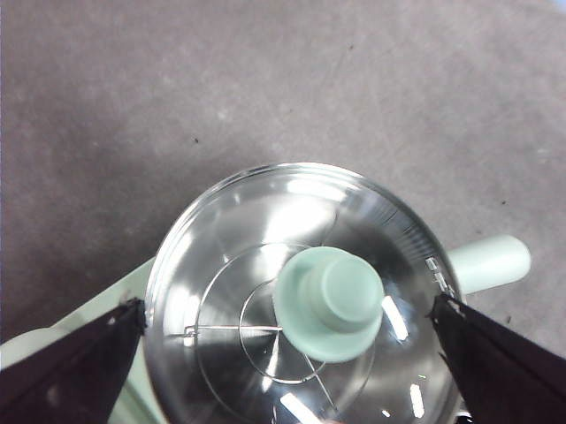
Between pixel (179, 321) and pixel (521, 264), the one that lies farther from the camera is pixel (521, 264).
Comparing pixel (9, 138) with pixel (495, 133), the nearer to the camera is pixel (9, 138).
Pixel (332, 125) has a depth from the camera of 421mm.
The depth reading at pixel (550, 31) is 575mm.
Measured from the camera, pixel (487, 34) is 539mm away.
